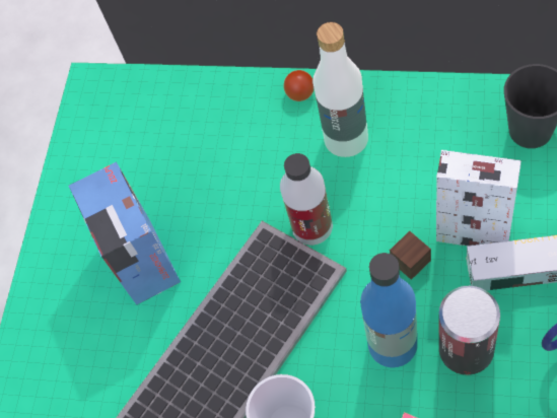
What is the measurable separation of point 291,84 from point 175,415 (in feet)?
1.524

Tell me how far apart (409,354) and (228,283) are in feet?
0.800

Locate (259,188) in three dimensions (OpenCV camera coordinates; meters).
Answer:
(-0.026, -0.028, 1.297)

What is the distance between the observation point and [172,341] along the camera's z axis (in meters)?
1.200

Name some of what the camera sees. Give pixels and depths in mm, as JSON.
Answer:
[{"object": "ball", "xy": [298, 85], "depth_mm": 1316}]

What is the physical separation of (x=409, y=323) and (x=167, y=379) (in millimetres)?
312

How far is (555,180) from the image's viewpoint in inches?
48.81

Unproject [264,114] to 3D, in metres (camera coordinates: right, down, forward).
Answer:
(-0.020, -0.132, 1.350)

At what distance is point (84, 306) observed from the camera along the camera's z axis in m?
1.253

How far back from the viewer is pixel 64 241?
51.22 inches

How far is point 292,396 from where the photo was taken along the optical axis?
1.129 meters

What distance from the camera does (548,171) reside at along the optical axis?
1.247 m

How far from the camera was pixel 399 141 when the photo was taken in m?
1.299

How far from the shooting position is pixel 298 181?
1121 millimetres
